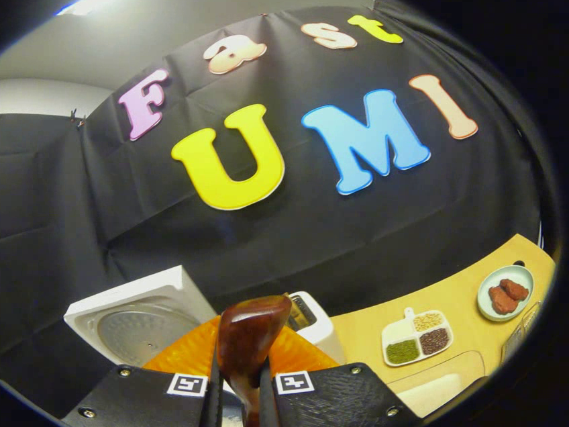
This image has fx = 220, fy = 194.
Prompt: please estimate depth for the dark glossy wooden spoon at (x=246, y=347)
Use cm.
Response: Around 7.0 cm.

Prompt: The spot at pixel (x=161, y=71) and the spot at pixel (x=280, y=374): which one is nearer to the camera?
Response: The spot at pixel (x=280, y=374).

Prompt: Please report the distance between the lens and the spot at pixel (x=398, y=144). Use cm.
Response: Around 54.3 cm.

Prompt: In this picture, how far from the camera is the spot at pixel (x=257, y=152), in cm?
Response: Around 58.8 cm.

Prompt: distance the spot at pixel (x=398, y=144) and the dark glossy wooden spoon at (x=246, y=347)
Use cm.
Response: Around 66.0 cm.

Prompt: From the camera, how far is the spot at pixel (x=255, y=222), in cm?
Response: Around 62.0 cm.

